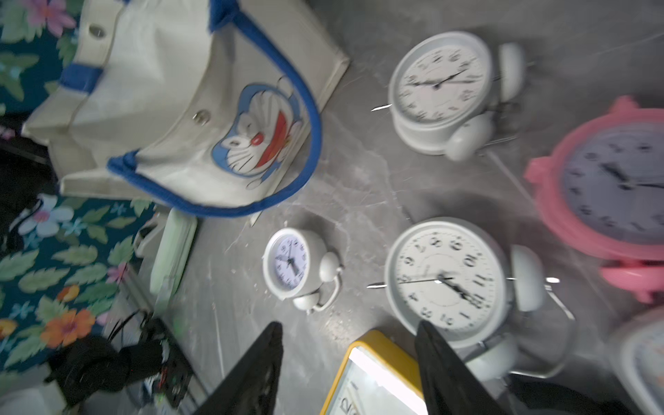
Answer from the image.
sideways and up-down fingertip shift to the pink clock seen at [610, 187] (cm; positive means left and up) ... [-20.0, +2.0]
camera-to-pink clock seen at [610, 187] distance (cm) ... 17.3
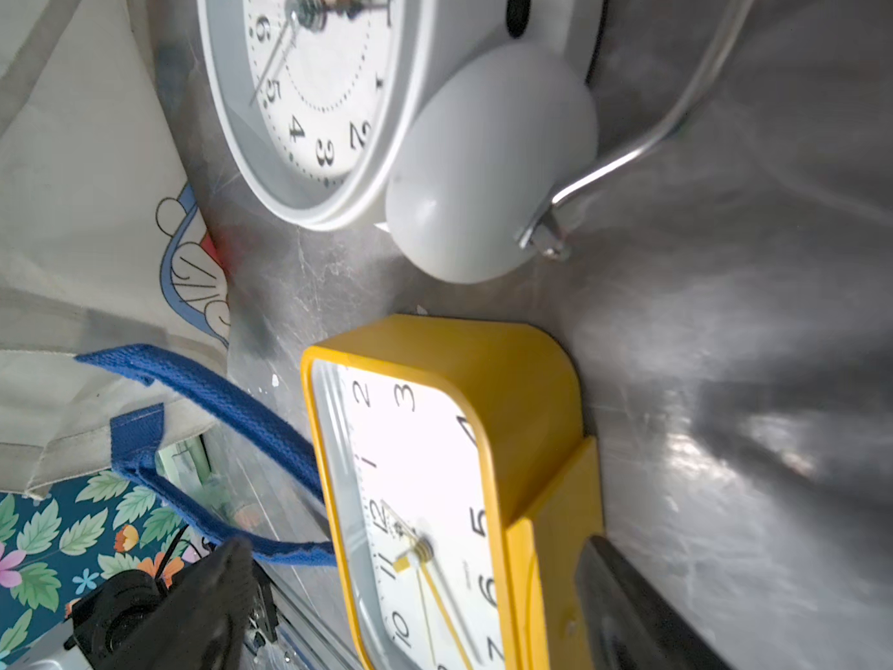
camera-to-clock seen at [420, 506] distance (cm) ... 14.2
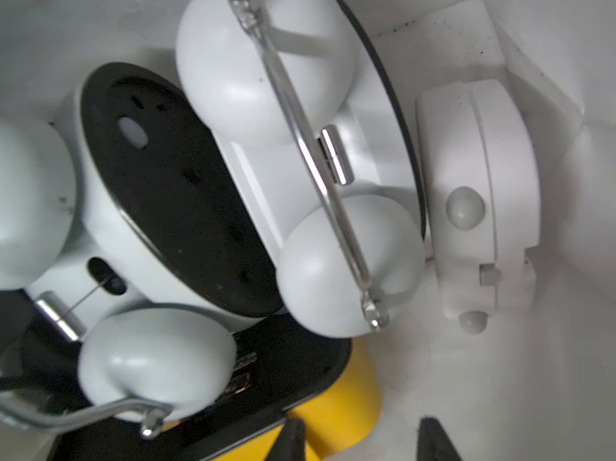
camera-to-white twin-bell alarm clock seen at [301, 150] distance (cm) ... 10.1
